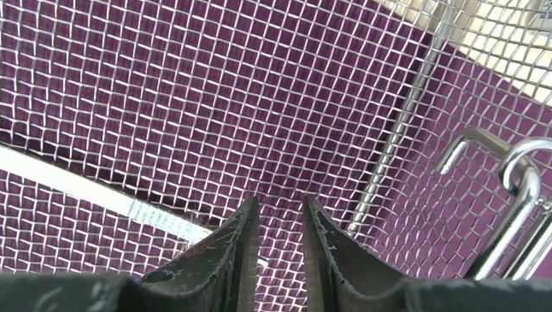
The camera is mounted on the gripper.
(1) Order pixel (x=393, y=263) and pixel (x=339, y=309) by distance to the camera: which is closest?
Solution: pixel (x=339, y=309)
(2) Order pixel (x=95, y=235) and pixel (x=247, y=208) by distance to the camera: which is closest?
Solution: pixel (x=247, y=208)
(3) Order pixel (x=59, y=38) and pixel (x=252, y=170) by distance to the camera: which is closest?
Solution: pixel (x=59, y=38)
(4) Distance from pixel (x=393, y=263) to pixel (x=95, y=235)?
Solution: 13 centimeters
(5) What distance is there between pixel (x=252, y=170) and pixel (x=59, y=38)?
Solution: 8 centimeters
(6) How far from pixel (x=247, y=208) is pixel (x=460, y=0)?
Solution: 11 centimeters
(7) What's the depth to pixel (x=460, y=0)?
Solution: 13 centimeters
